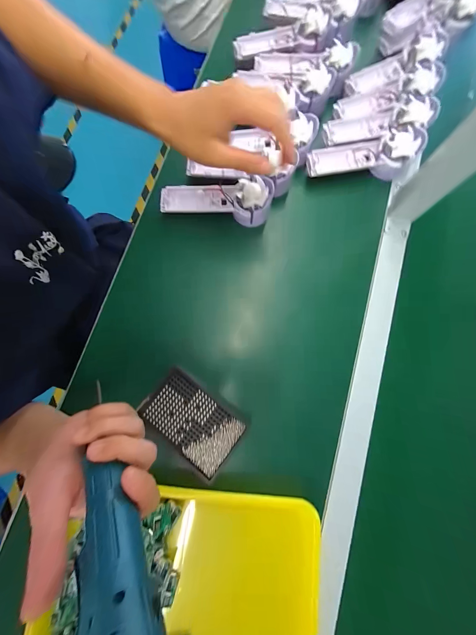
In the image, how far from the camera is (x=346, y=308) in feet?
1.688

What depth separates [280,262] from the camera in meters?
0.535

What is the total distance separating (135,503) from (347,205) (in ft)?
1.739

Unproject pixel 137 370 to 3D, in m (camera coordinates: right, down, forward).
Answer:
(-0.222, 0.118, 0.507)

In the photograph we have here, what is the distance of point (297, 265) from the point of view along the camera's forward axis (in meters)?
0.530

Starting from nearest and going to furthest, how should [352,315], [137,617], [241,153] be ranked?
[137,617] → [241,153] → [352,315]

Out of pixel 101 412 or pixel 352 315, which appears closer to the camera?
pixel 101 412

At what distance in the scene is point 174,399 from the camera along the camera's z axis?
1.057ft

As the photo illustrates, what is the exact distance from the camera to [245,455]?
1.296ft

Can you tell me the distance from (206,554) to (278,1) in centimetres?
108.6

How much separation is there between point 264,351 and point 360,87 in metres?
0.537

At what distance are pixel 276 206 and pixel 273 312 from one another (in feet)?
0.787

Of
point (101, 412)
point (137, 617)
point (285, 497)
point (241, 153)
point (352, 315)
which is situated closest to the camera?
point (137, 617)

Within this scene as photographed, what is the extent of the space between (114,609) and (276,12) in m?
0.809

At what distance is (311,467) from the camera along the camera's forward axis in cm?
37.0

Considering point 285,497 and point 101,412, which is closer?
point 101,412

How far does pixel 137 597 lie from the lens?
129mm

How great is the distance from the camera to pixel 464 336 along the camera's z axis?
42.7 cm

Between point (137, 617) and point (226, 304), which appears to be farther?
point (226, 304)

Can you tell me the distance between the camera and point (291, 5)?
1.406 ft

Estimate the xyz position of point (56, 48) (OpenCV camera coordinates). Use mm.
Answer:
(-174, -259, 220)

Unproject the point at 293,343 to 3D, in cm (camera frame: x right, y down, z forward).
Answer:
(13.1, 6.2, 53.8)

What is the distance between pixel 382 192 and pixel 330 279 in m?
0.184
